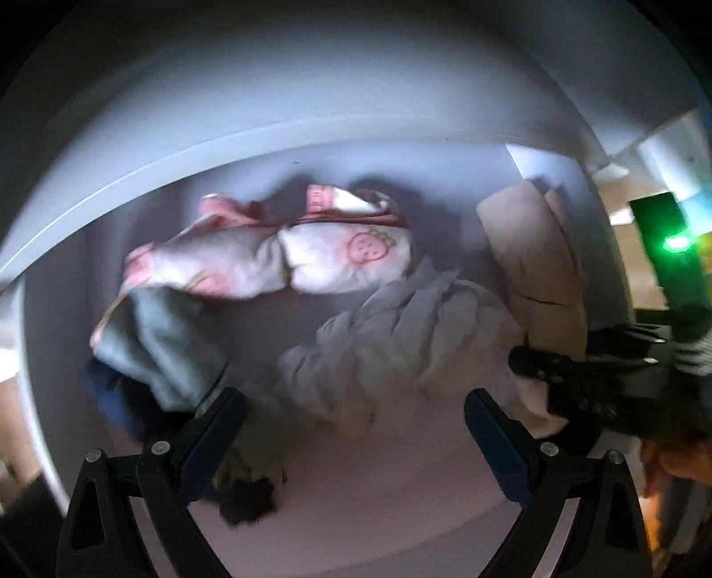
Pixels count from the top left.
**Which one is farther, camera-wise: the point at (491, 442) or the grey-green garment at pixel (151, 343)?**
The grey-green garment at pixel (151, 343)

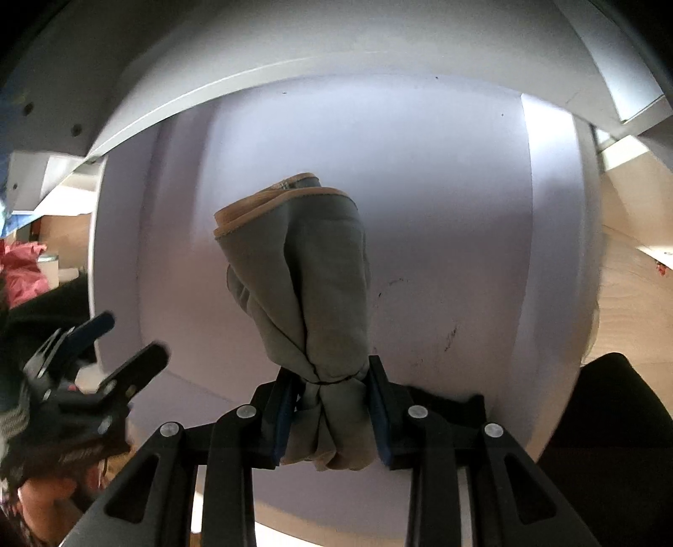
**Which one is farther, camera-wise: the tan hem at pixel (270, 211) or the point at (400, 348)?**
The point at (400, 348)

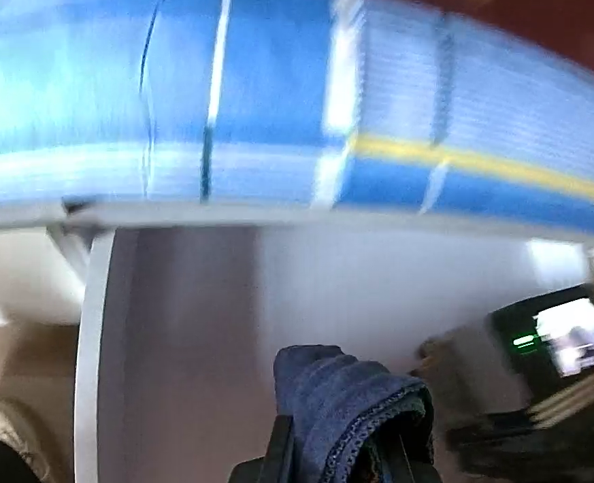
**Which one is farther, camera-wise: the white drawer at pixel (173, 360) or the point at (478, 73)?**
The white drawer at pixel (173, 360)

